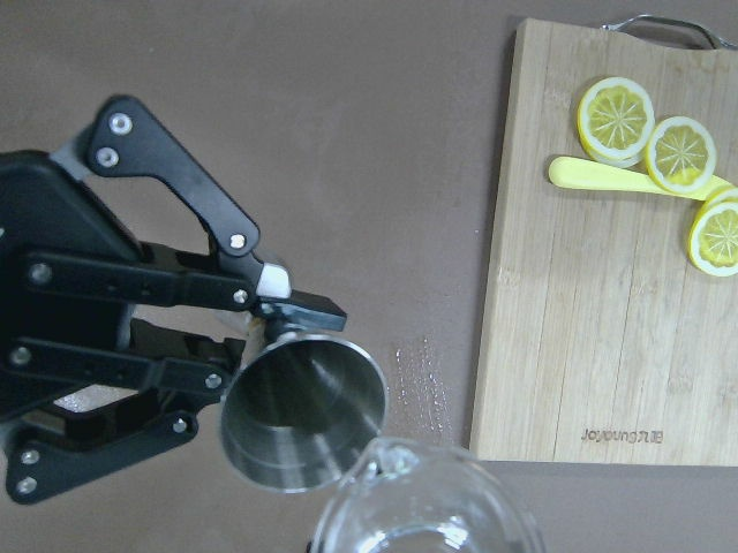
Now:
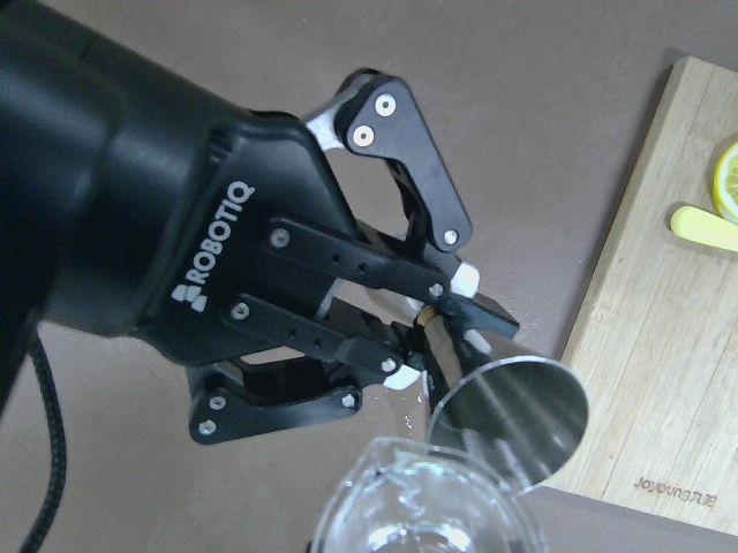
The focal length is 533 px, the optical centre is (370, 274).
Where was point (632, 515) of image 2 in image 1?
[589, 470]
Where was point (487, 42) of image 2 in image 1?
[336, 39]
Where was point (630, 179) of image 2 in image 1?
[503, 143]
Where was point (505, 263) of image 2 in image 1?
[405, 248]
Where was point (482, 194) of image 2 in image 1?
[367, 185]
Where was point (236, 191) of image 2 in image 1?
moved
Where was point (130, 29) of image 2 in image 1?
out of view
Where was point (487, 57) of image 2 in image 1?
[340, 54]
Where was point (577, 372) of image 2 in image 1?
[498, 339]
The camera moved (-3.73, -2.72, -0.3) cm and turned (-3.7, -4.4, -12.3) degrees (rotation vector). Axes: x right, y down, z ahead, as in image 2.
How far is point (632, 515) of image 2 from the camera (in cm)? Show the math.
Match in image 1: (589, 470)
Lens distortion: small
Corrected for the turn = (589, 470) rotated by (3.7, 4.4, 12.3) degrees = (588, 484)
Shift in x = 588 − 632 = -44 px
Pixels from centre = 588 − 370 = 218 px
Depth = (focal length × move right − pixels from centre × move ahead) / shift = (533 × (-3.73) − 218 × (-0.3)) / (-44) = (-1988.09 − (-65.4)) / (-44) = -1922.69 / (-44) = 43.7 cm
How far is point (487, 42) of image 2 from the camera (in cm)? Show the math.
Match in image 1: (336, 39)
Lens distortion: small
Corrected for the turn = (336, 39) rotated by (3.7, 4.4, 12.3) degrees = (433, -1)
Shift in x = 433 − 487 = -54 px
Pixels from centre = 433 − 370 = 63 px
Depth = (focal length × move right − pixels from centre × move ahead) / shift = (533 × (-3.73) − 63 × (-0.3)) / (-54) = (-1988.09 − (-18.9)) / (-54) = -1969.19 / (-54) = 36.5 cm
